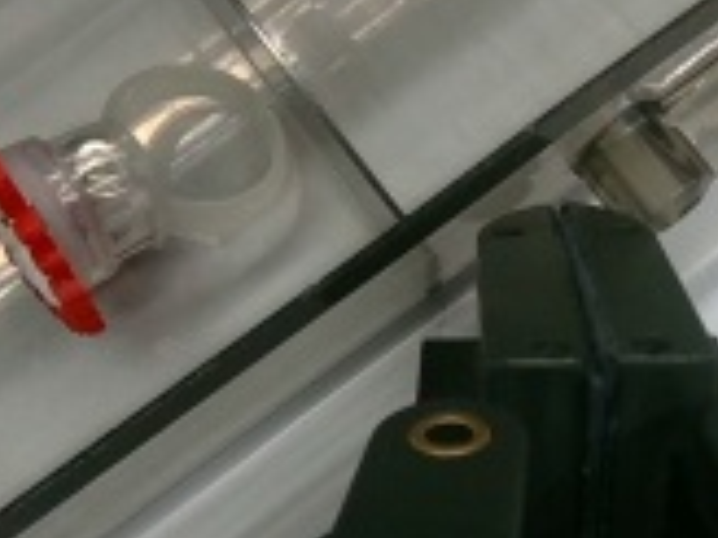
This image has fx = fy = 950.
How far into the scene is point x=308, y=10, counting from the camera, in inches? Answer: approximately 5.0 in
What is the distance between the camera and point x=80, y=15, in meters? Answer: approximately 0.131 m
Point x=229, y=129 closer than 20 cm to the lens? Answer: yes
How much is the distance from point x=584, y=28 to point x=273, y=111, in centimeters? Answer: approximately 4.1 cm
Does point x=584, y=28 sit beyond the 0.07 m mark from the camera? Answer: yes
